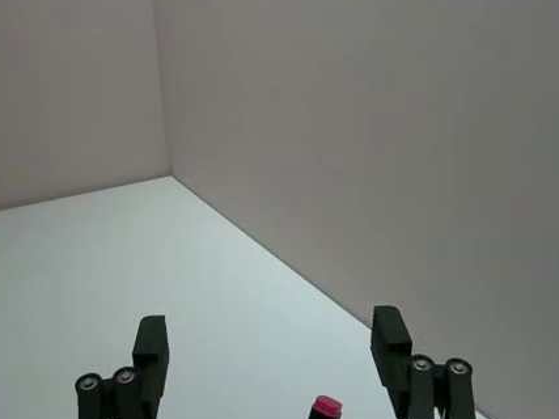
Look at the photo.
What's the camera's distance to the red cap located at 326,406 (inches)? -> 11
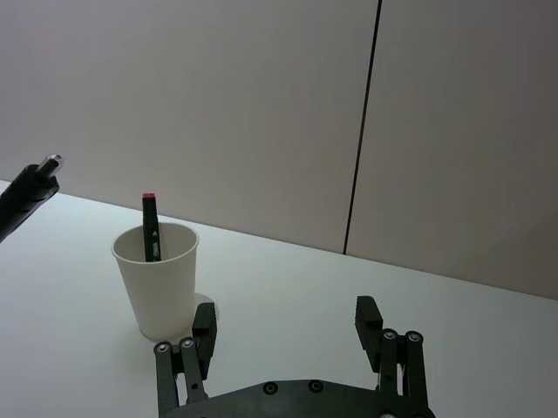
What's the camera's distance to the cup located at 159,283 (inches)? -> 14
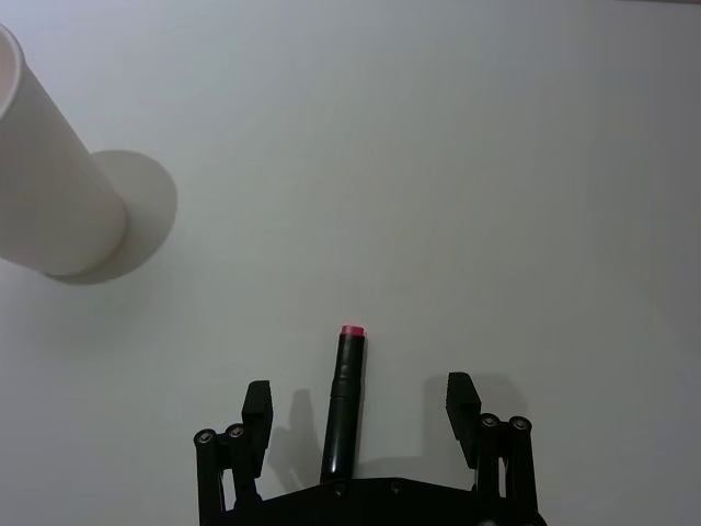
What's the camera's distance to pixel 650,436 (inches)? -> 9
